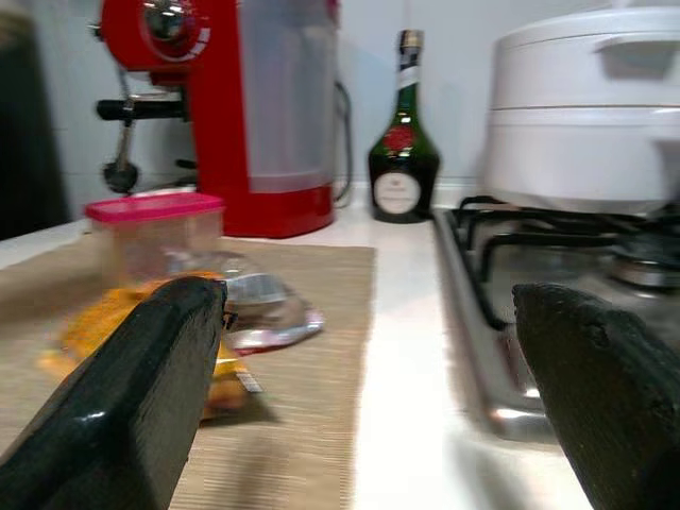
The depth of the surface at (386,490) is 14.9 cm.
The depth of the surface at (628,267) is 29.7 cm.
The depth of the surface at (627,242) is 34.2 cm.
